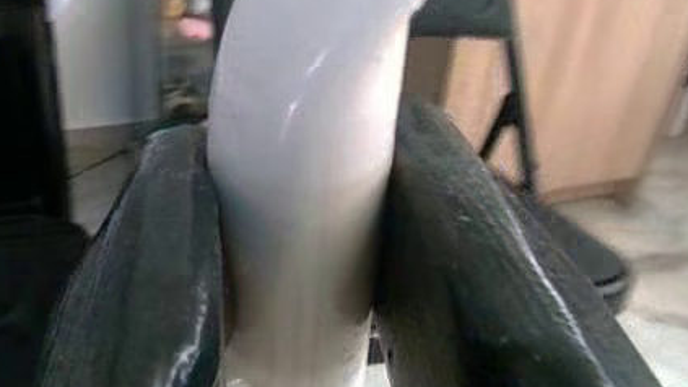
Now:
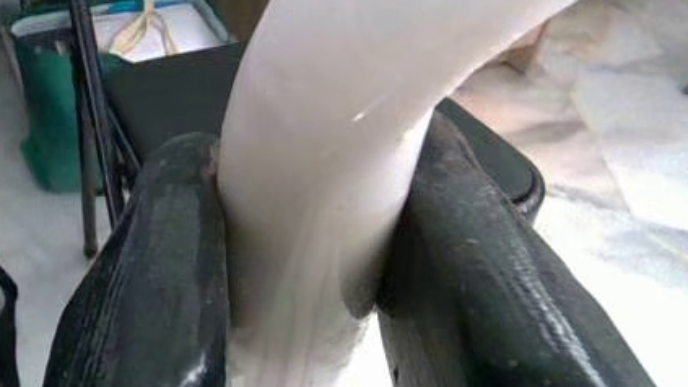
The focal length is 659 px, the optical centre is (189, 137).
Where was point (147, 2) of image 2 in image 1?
hidden
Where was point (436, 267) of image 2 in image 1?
on the gripper
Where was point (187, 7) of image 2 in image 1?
hidden
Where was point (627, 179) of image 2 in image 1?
out of view
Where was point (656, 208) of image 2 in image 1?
out of view
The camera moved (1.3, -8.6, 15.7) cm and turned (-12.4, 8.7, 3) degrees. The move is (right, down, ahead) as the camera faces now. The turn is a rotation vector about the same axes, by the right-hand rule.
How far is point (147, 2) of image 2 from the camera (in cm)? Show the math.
Same point in image 1: hidden, so can't triangulate
Depth ≈ 117.7 cm
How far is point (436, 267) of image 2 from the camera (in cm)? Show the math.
Same point in image 1: it moves with the camera, so can't triangulate
Depth ≈ 6.1 cm
